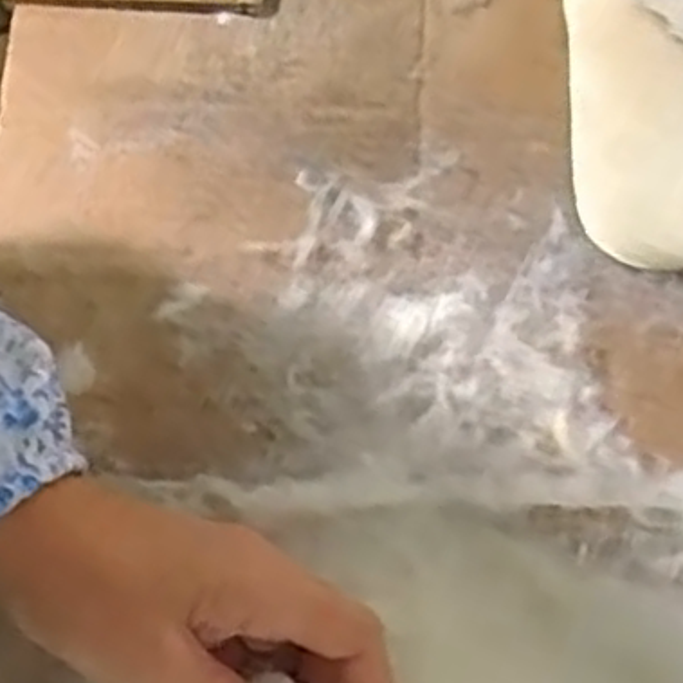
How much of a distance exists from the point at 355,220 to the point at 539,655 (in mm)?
194

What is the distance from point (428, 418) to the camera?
1.520ft

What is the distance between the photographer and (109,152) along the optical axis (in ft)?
1.66

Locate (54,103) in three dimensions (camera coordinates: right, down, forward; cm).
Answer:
(-12.7, -10.6, 51.1)

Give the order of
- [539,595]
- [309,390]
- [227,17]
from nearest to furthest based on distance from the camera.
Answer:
[539,595], [309,390], [227,17]

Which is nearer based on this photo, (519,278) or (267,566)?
(267,566)

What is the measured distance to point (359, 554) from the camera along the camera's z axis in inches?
16.32

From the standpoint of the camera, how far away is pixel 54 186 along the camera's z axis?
0.50 m

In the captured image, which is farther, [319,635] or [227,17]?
[227,17]

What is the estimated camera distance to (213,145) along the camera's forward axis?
1.646ft

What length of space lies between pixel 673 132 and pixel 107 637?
31.4 centimetres

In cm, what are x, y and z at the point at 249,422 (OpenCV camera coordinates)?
(-3.7, 3.2, 46.0)

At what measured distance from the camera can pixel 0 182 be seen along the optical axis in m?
0.50

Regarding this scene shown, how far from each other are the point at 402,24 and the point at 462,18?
0.03 m

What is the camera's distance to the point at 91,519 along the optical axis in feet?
1.15

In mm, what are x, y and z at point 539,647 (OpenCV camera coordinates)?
(68, 106, 396)

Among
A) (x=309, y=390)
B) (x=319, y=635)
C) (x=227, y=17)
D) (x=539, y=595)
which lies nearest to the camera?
(x=319, y=635)

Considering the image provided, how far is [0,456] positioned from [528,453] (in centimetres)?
19.9

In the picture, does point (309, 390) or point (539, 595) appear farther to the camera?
point (309, 390)

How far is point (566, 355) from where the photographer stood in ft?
1.51

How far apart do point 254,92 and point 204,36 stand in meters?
0.04

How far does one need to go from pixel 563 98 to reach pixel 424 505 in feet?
0.66

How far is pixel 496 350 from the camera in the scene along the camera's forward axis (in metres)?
0.47
